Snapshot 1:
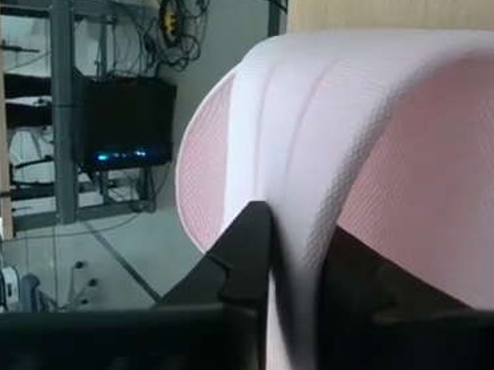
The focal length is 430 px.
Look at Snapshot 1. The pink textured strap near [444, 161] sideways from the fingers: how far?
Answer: 0.049m to the right.
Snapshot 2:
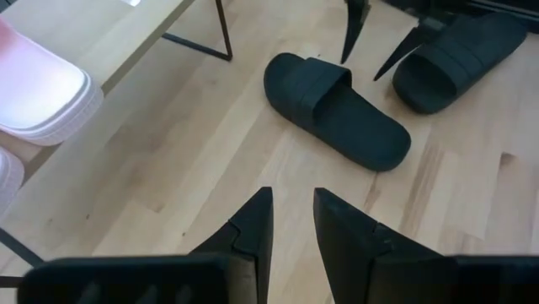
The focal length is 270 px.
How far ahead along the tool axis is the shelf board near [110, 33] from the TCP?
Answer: 0.235m.
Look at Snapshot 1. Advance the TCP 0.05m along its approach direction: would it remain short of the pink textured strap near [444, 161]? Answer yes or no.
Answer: No.
